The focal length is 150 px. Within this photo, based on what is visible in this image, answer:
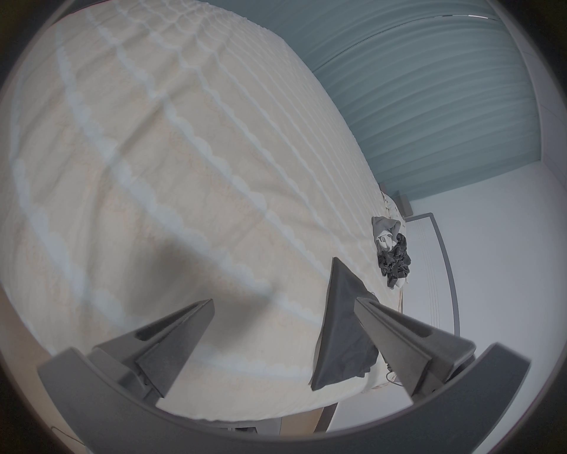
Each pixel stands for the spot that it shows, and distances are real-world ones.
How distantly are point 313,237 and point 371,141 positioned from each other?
154.0 centimetres

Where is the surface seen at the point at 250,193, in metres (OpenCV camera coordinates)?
(-0.035, -0.037, 0.167)

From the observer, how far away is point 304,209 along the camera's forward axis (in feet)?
0.776

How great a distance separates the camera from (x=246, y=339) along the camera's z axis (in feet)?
0.394

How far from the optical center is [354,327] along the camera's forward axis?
0.251 m

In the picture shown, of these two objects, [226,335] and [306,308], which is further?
[306,308]

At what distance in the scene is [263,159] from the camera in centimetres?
19.4

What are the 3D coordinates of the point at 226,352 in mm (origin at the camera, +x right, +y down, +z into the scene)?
(-47, 106, 103)

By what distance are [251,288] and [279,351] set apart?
81 mm

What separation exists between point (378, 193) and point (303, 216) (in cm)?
109.7

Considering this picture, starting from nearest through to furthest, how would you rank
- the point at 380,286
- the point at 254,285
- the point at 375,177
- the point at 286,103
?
the point at 254,285 → the point at 286,103 → the point at 380,286 → the point at 375,177

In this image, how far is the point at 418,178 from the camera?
4.175 feet

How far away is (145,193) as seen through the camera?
89 mm

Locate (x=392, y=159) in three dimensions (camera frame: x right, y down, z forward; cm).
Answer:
(111.7, -68.3, 126.3)

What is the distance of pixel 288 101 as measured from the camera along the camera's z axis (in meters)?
0.308

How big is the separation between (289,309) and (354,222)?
1.077 feet

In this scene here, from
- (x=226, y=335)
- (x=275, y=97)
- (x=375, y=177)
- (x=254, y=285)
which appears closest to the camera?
(x=226, y=335)

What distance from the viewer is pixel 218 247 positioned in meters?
0.127

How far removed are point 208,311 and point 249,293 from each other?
0.183ft

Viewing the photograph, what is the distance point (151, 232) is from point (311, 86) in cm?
84.6

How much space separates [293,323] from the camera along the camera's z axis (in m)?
0.166

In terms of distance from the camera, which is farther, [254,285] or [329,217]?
[329,217]
